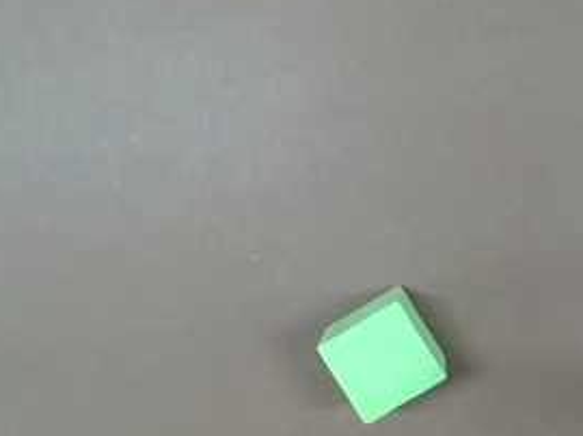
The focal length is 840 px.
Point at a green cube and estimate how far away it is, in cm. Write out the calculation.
Pixel: (383, 357)
Endpoints: (355, 311), (409, 399)
Size in the image = √((409 - 355)² + (399 - 311)²) = 103 px
True size ≈ 6.6 cm
Distance = focal length · true size / size in the image = 840 · 6.6 / 103 = 53.8 cm
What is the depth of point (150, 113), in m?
0.58
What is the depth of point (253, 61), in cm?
57.2
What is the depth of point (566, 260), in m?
0.57
